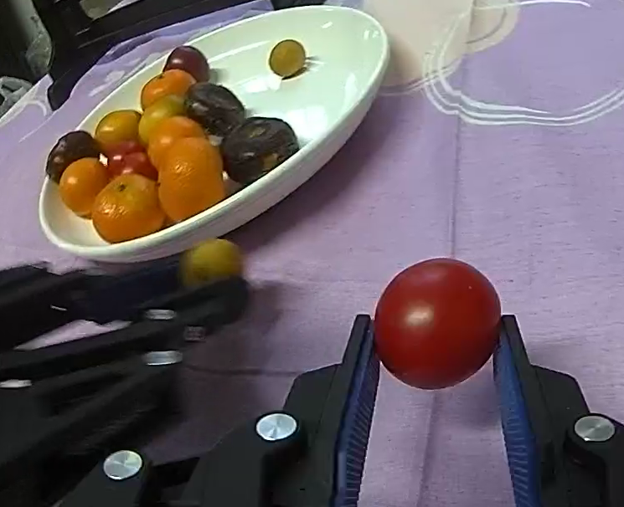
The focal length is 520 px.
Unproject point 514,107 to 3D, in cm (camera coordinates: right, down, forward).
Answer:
(10.2, -7.4, 24.0)

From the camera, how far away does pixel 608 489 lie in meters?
0.058

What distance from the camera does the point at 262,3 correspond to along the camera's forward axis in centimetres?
47.3

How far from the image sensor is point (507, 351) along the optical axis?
10.2cm

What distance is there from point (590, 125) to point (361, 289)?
132 mm

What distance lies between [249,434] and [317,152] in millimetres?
175

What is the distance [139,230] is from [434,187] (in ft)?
0.508

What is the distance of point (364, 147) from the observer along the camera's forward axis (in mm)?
277

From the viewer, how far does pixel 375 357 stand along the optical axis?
0.115 m

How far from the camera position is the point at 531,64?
257 millimetres

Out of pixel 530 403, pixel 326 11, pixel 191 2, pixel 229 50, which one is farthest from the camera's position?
pixel 191 2

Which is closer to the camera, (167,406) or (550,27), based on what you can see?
(167,406)

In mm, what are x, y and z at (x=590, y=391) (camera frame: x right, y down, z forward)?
(86, 47, 144)

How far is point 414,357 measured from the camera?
0.106 metres

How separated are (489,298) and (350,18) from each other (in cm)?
28.6

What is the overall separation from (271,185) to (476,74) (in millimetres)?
136

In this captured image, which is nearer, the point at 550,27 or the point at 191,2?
the point at 550,27

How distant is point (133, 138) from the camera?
1.128ft

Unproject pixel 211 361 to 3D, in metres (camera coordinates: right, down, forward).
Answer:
(-0.045, 0.048, 0.222)

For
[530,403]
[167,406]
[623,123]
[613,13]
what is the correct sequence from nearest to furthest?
[530,403], [167,406], [623,123], [613,13]

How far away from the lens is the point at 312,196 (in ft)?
0.879

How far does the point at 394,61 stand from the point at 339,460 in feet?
0.958

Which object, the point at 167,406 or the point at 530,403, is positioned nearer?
the point at 530,403
